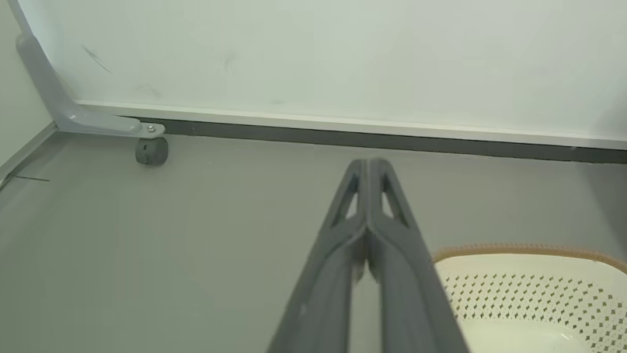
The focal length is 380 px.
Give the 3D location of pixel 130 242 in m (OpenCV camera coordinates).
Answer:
(-0.294, 0.105, 0.654)

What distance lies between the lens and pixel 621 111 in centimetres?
64.5

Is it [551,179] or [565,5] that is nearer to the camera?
[565,5]

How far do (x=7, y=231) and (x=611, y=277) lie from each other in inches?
36.03

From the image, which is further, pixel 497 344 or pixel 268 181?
pixel 268 181

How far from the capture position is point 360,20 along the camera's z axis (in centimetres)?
61.9

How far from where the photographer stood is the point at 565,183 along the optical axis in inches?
27.36

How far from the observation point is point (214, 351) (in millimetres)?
526

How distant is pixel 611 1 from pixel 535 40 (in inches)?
5.01

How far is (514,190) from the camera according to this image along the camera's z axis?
27.25 inches

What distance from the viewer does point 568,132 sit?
694mm

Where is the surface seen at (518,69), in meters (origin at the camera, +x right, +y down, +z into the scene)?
(0.371, -0.194, 0.627)

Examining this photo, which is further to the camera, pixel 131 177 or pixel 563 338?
pixel 131 177

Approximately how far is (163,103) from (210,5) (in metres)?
0.243

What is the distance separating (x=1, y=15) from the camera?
2.038ft

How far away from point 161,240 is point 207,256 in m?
0.086

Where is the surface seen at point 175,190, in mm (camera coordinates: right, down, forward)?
(-250, 23, 733)

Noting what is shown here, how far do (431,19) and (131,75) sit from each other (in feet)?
1.887

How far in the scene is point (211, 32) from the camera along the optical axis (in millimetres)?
677

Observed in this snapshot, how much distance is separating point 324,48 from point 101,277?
511mm

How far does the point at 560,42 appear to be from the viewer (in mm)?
581
